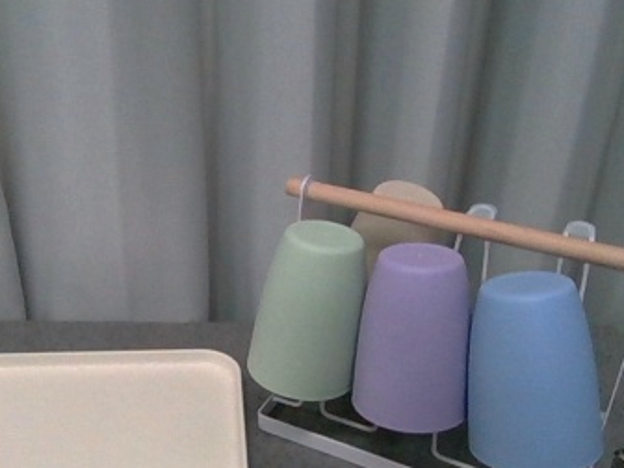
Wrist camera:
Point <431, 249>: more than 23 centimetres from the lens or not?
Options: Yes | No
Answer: Yes
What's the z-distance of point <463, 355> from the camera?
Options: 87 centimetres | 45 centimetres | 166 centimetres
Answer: 45 centimetres
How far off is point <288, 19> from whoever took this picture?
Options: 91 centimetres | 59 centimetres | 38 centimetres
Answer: 59 centimetres
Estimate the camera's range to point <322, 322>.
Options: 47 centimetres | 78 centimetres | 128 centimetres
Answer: 47 centimetres
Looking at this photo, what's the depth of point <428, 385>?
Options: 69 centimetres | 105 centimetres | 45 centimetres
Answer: 45 centimetres
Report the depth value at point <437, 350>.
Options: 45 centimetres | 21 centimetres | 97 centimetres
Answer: 45 centimetres
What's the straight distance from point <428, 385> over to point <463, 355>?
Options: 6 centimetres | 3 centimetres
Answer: 3 centimetres
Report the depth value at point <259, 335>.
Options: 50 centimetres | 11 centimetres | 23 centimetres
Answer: 50 centimetres
